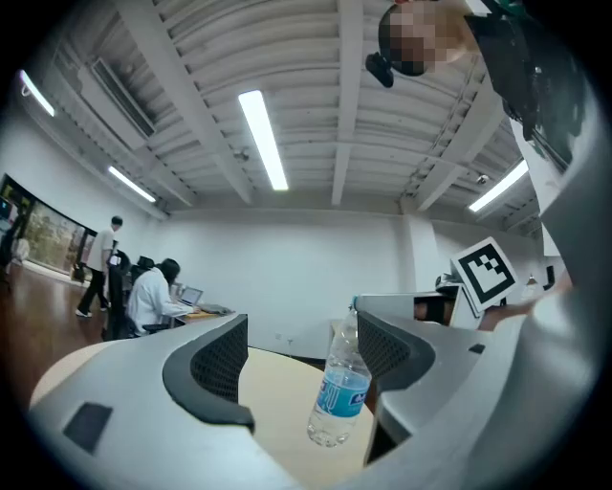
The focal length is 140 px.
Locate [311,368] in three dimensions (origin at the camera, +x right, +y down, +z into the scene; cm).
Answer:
(3.5, 64.0, 59.4)

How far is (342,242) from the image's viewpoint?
8.381 ft

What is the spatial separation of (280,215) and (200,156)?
1887 mm

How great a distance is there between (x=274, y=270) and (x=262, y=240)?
633mm

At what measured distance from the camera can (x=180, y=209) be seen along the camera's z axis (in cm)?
318.8

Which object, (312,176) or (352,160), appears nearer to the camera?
(352,160)

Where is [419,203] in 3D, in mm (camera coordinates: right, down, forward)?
(2199, -757, 2285)

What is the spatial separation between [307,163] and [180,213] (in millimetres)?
3657

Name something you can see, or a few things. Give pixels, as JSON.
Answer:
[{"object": "water bottle", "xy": [339, 392]}]

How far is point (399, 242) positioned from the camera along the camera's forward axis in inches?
97.20

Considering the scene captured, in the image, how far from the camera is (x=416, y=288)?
1952 mm

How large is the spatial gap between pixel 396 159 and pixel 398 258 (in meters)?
1.71

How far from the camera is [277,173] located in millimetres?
1619

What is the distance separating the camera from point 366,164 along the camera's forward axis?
6.733ft

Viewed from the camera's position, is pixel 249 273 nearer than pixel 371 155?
No

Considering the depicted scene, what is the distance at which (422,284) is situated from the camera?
1958mm

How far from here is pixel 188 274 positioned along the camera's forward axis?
8.647 ft

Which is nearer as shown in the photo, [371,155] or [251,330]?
[371,155]
